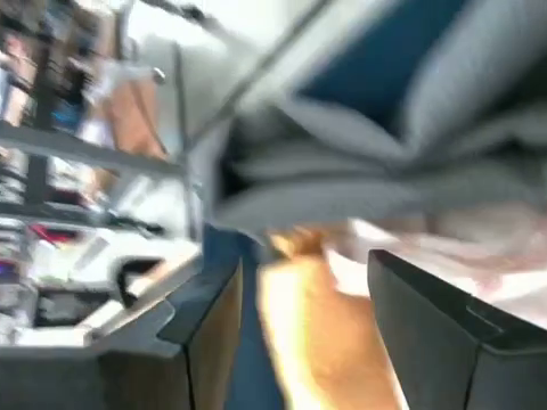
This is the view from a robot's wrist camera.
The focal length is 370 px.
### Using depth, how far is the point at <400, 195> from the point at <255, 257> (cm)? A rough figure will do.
7 cm

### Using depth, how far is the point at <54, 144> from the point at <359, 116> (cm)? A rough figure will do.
142 cm

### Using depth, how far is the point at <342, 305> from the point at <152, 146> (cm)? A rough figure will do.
157 cm

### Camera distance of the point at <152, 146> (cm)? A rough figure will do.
159 cm

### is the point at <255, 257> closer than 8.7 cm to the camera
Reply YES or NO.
NO

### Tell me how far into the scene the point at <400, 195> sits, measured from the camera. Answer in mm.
134 mm

